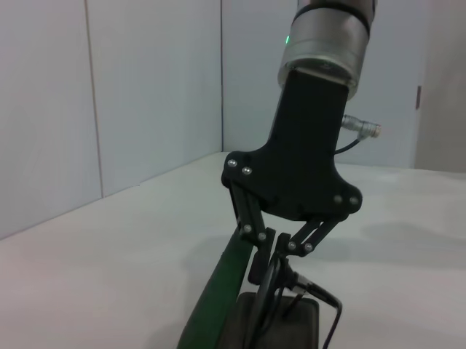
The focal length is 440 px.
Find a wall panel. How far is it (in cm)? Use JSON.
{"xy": [109, 109], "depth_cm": 63.8}
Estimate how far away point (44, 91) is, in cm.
53.2
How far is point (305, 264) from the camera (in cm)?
45.3
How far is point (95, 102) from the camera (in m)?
0.609
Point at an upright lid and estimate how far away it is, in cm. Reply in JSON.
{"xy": [223, 290], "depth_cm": 25.4}
